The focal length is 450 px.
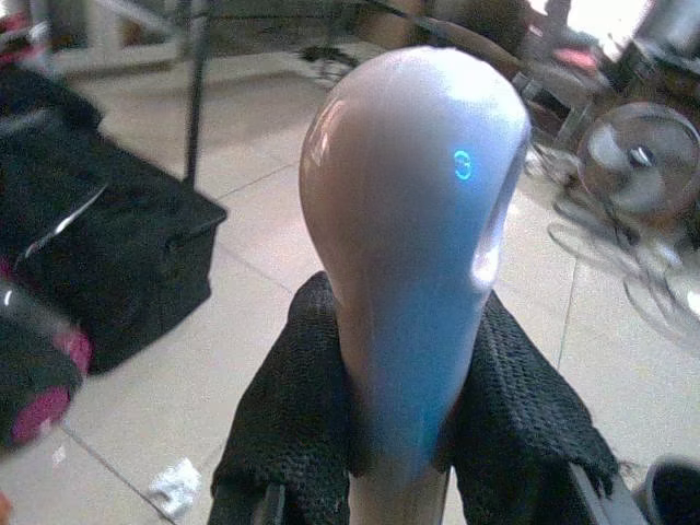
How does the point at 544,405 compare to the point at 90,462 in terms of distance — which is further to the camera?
the point at 90,462

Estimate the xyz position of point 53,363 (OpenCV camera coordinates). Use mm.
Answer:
(-418, 138, 620)

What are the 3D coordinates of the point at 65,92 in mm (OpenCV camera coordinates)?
(-611, -366, 941)

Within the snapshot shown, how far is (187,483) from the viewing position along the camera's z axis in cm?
66.6

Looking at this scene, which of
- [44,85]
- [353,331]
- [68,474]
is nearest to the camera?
[353,331]

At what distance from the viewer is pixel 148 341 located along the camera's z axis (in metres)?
0.819

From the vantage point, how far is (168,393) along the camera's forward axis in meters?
0.775

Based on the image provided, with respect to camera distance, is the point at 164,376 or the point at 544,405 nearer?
the point at 544,405

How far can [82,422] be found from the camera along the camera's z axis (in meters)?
0.701

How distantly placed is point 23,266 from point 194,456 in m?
0.373

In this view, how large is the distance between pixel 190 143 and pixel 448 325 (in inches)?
41.08

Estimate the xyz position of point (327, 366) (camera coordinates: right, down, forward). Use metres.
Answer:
(-0.004, 0.015, 0.063)

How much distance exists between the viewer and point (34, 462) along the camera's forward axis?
645mm

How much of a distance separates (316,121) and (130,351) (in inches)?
33.23

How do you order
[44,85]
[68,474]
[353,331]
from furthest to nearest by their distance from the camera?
1. [44,85]
2. [68,474]
3. [353,331]

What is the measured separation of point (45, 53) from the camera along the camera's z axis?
0.965m

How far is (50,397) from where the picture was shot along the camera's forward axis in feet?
2.106

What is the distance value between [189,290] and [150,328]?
99mm

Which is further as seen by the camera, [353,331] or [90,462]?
[90,462]

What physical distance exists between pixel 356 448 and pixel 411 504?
0.051 ft

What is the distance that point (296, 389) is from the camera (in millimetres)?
61

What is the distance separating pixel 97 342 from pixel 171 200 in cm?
27.0

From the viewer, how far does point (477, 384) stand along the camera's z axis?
64 millimetres
